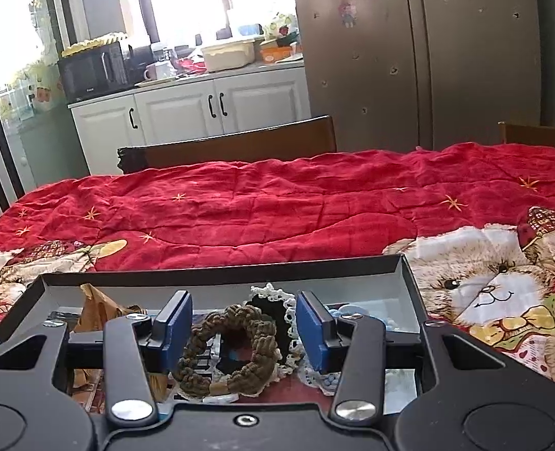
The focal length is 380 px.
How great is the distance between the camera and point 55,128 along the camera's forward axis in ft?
6.310

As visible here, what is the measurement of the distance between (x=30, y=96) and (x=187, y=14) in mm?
1035

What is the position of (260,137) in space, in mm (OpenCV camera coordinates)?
(-33, -175, 748)

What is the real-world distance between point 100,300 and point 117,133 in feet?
6.176

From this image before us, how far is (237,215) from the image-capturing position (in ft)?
1.434

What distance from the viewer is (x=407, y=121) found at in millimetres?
1267

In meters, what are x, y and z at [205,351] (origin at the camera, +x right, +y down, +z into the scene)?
(-0.046, 0.083, 0.239)

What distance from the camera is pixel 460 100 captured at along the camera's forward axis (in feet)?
3.910

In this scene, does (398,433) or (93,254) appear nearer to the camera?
(398,433)

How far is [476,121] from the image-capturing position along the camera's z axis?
1209 millimetres

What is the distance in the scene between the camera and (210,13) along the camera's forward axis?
194.0 centimetres

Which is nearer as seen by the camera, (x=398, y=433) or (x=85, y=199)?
(x=398, y=433)

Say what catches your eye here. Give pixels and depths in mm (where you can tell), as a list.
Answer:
- brown hair tie [232, 355]
- black box [409, 278]: 251 mm

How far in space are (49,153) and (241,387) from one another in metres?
2.180

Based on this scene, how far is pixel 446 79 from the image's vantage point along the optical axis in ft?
3.838

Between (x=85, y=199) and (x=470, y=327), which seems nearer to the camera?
(x=470, y=327)

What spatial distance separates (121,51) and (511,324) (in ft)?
6.495

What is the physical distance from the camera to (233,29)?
6.053 feet
